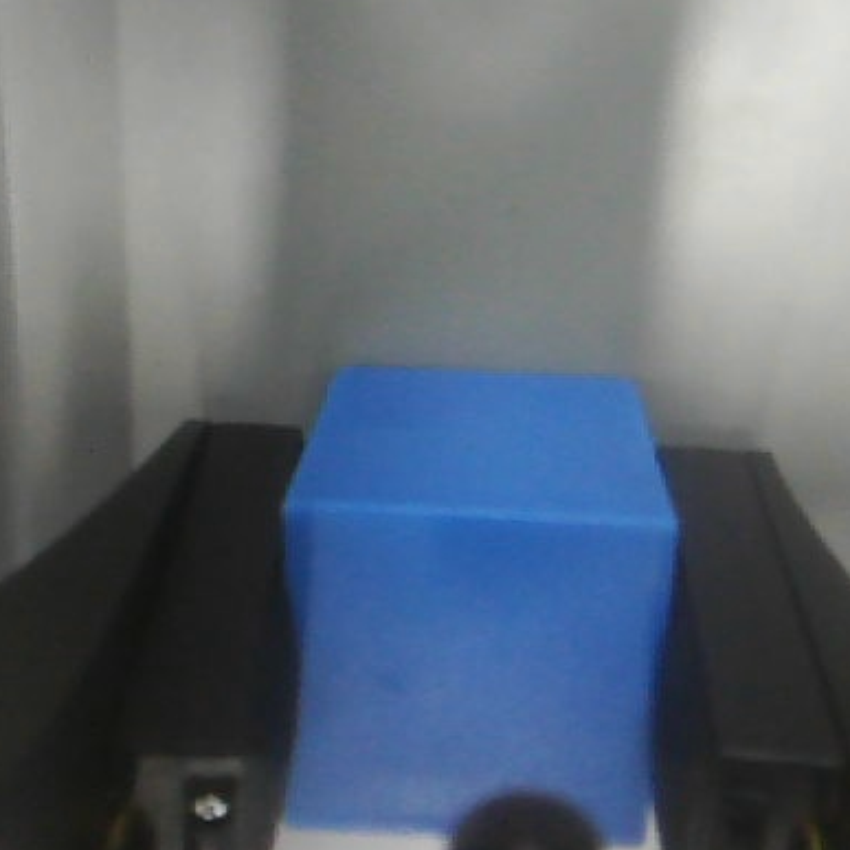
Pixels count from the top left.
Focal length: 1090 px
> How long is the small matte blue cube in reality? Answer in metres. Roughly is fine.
roughly 0.05 metres
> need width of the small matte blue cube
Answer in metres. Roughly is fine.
roughly 0.03 metres
